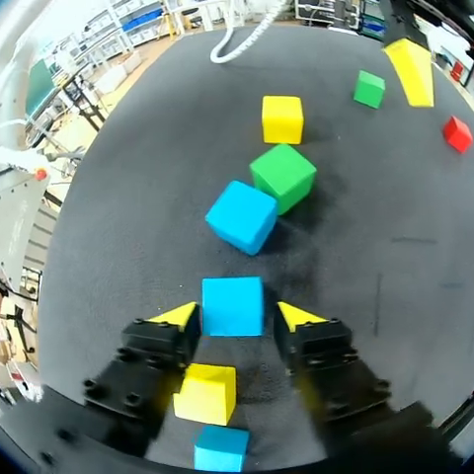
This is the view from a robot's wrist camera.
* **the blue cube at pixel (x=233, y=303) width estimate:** 1.2 in
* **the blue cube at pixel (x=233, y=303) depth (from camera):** 3.9 in
